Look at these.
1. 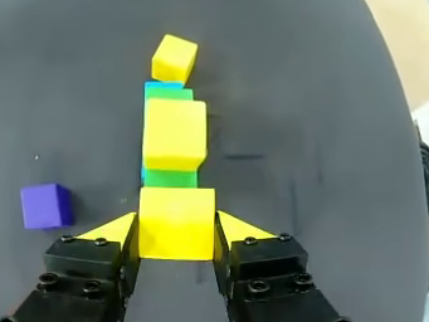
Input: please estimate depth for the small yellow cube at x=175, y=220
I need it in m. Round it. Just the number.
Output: 0.10
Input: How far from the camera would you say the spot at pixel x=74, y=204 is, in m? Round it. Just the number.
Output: 0.19
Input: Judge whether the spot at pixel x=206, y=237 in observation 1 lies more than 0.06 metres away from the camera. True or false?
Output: True
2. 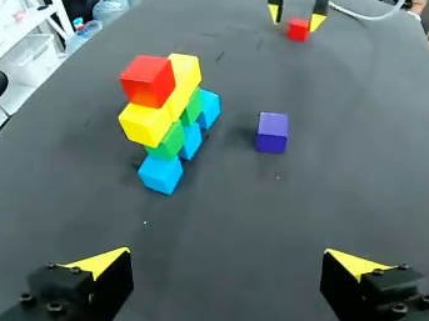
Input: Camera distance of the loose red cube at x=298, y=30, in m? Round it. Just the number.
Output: 0.38
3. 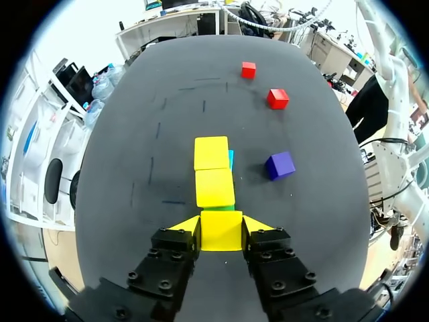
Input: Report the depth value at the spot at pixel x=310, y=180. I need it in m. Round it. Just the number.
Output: 0.20
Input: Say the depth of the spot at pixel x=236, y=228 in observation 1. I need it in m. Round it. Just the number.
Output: 0.09
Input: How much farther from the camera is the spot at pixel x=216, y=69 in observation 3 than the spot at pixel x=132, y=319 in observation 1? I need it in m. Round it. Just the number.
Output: 0.13
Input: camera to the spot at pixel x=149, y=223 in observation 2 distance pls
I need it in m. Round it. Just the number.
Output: 0.25
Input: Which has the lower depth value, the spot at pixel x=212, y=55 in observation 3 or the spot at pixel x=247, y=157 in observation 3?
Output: spot at pixel x=247, y=157 in observation 3
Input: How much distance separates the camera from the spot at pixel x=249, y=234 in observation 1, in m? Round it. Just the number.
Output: 0.09
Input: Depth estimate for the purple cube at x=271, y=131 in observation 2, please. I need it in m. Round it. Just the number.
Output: 0.26
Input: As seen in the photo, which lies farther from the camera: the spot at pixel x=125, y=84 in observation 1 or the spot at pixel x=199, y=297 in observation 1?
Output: spot at pixel x=125, y=84 in observation 1
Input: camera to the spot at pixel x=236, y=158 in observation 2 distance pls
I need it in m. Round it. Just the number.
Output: 0.28
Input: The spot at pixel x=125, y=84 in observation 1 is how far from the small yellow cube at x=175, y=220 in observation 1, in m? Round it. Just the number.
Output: 0.16
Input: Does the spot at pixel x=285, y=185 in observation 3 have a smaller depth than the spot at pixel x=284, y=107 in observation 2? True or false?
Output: True
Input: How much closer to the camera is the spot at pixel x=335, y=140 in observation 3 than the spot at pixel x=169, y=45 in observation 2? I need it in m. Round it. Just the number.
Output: 0.18
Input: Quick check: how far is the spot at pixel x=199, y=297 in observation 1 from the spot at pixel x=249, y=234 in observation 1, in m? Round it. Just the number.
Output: 0.13
